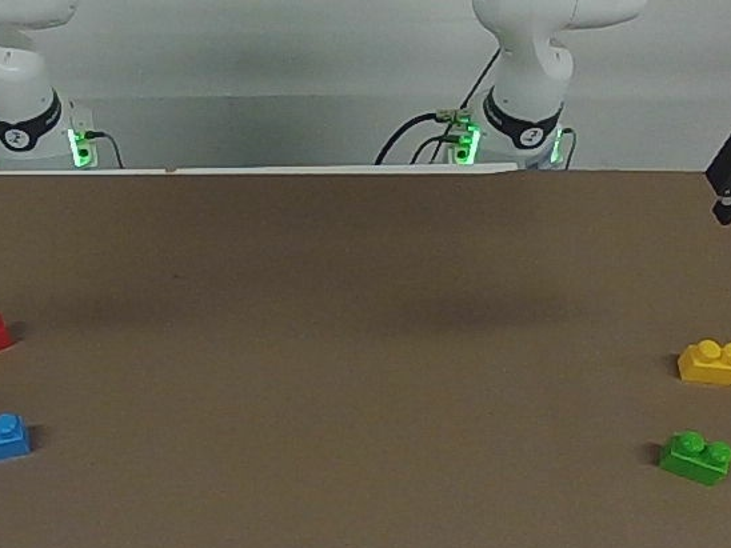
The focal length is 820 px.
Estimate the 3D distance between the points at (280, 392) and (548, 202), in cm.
51.6
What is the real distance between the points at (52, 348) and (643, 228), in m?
0.85
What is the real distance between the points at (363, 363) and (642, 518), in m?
0.37
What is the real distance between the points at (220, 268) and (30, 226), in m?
0.29
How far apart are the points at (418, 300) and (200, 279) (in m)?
0.30
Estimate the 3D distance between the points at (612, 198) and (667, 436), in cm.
40.4
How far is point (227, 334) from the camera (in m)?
1.07
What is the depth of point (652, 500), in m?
0.94
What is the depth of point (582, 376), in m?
1.04
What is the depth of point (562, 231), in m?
1.18
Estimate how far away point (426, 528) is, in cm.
92.2
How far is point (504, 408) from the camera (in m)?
1.01
